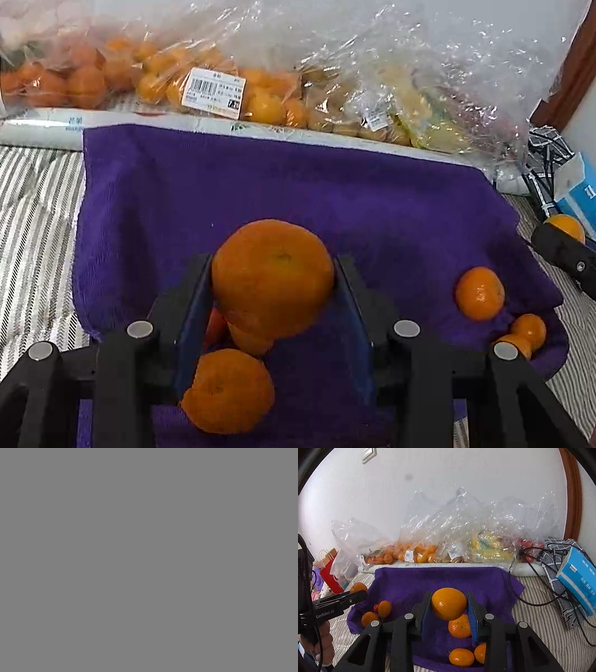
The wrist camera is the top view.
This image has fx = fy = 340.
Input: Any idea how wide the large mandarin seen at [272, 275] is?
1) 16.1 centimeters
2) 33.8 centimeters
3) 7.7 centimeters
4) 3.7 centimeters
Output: 4) 3.7 centimeters
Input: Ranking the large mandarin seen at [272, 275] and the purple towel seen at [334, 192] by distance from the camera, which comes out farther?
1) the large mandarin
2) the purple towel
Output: 2) the purple towel
